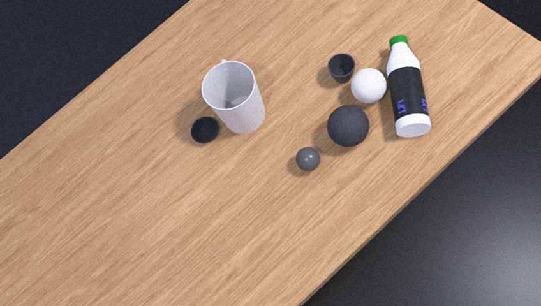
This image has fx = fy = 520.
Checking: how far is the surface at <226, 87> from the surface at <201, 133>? 9.3 cm
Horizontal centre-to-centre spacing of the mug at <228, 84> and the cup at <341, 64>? 18.2 cm
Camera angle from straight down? 25 deg
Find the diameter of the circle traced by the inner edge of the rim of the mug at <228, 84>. 8.3 cm
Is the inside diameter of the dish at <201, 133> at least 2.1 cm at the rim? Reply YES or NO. YES
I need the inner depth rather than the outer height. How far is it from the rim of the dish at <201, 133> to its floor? 1.0 cm
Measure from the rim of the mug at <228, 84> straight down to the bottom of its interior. 10.3 cm
